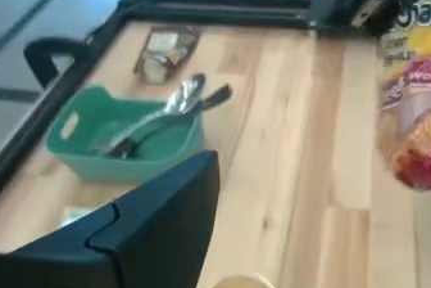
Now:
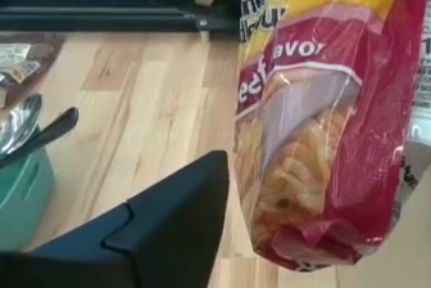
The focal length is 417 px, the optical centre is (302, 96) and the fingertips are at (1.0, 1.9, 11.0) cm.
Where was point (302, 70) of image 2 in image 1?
[423, 87]
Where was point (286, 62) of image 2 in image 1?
[415, 82]
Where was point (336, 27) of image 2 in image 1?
out of view
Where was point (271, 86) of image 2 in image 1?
[407, 94]
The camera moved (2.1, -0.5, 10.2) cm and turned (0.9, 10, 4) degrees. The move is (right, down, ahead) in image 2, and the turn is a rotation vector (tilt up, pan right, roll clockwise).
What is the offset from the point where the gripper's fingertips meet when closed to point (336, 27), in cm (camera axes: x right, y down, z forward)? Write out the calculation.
In image 1: out of view, so can't triangulate
Estimated depth: about 11.0 cm
Right of the camera = (x - centre x) * depth / focal length = (336 - 302) * 11.0 / 417 = 0.9 cm
Down from the camera = (y - centre y) * depth / focal length = (27 - 96) * 11.0 / 417 = -1.8 cm
From the fingertips = (right, down, depth) - fingertips = (0.9, -1.8, 11.0) - (1.0, 1.9, 11.0) = (-0.1, -3.7, 0.0) cm
Is that point where the fingertips would close? no
